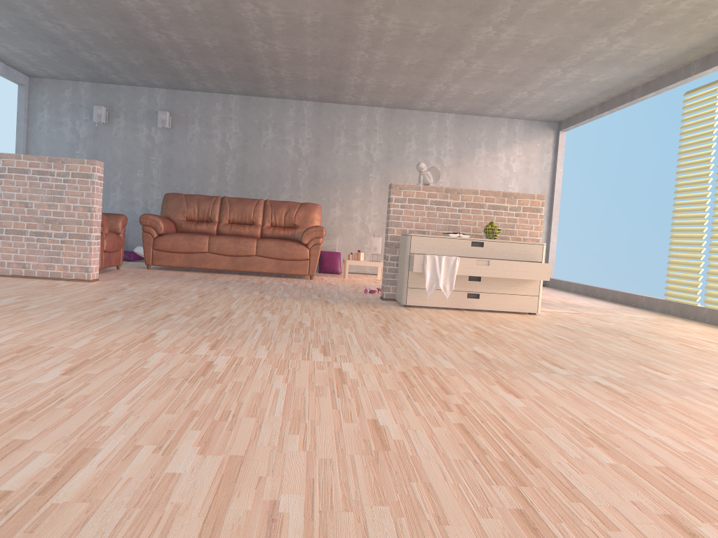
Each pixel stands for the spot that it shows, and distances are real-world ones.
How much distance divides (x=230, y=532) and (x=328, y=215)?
8120 mm

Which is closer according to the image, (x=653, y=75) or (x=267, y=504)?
(x=267, y=504)

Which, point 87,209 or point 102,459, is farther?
point 87,209

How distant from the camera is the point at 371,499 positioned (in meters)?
1.33

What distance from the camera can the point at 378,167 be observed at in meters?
9.17

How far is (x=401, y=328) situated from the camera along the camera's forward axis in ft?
12.9

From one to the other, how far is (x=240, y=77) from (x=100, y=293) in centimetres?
421

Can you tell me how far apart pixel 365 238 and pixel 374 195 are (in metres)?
0.66

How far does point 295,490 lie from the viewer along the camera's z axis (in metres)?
1.35

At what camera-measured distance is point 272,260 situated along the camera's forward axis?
24.3ft

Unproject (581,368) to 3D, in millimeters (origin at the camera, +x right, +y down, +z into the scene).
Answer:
(1069, 480, 2985)

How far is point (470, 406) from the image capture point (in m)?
2.15

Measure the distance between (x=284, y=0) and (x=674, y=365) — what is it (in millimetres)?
4033

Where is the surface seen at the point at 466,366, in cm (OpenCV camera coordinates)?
(49, 45, 284)

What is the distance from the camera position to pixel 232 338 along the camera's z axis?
314 centimetres

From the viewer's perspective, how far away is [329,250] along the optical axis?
355 inches

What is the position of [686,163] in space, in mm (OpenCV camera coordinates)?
(3205, -1034, 6092)

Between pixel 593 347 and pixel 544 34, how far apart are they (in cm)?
318

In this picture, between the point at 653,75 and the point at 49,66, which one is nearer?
the point at 653,75

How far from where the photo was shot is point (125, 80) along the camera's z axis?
856 centimetres

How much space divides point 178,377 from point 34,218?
12.6ft

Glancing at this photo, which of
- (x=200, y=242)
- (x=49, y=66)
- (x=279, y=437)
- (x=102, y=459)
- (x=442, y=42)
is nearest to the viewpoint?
(x=102, y=459)

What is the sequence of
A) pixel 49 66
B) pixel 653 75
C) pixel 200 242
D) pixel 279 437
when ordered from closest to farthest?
pixel 279 437 < pixel 653 75 < pixel 200 242 < pixel 49 66
